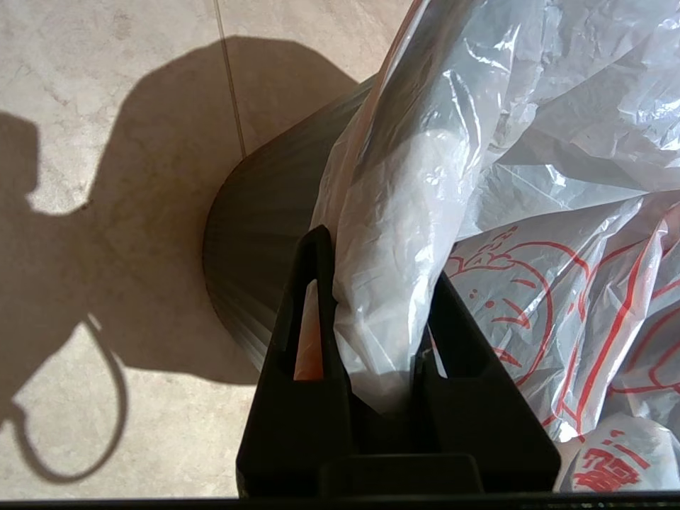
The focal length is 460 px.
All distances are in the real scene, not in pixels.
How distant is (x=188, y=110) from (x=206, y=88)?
0.02m

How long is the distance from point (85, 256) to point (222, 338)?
12.5 cm

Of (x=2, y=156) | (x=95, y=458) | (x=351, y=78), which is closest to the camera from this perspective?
(x=2, y=156)

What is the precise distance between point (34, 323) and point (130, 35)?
215mm

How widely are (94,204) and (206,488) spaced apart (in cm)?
25.6

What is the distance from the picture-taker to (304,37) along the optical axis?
0.39m

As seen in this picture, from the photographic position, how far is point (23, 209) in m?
0.30

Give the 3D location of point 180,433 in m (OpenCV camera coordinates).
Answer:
(-0.132, 0.148, 0.374)

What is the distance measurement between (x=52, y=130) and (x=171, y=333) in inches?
6.67

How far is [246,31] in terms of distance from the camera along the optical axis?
1.204 feet

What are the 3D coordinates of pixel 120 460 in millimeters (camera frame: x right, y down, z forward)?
(-173, 162, 351)

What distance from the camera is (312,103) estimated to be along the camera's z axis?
0.40 m

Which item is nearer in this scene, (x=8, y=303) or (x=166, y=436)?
(x=8, y=303)

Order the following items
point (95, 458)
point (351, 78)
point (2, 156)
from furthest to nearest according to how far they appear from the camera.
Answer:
1. point (351, 78)
2. point (95, 458)
3. point (2, 156)

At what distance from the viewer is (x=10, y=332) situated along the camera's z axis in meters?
0.30

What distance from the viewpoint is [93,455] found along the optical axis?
34.0 centimetres

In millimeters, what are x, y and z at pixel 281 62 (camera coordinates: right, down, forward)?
(-49, -161, 384)

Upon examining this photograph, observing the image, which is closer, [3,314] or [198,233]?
[3,314]

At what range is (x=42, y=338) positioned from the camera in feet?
1.03

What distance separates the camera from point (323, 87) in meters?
0.41

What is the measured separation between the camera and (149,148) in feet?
1.11

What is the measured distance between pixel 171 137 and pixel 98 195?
6.8cm

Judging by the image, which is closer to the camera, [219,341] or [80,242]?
[80,242]
